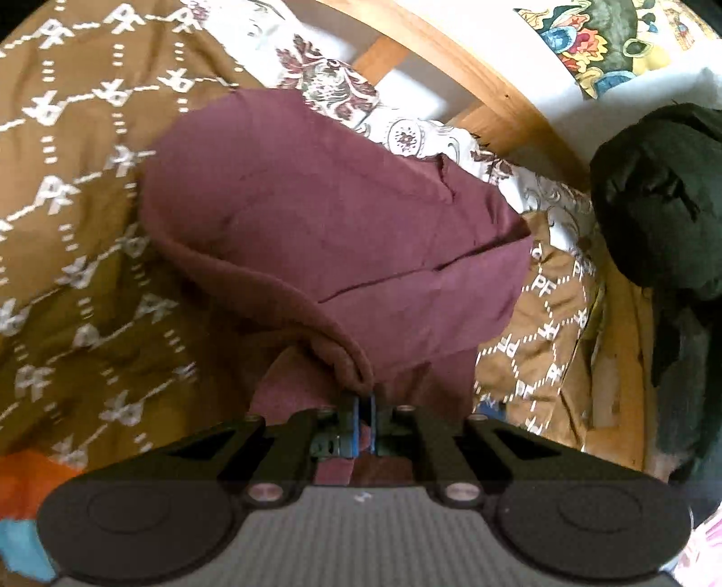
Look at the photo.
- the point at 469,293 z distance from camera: 40.2 cm.
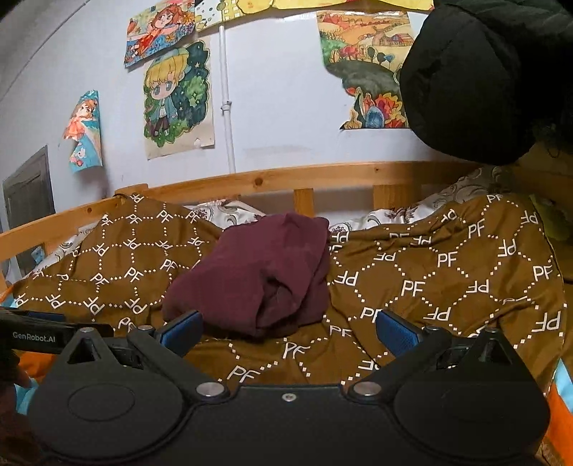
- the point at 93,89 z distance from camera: 70.9 cm.
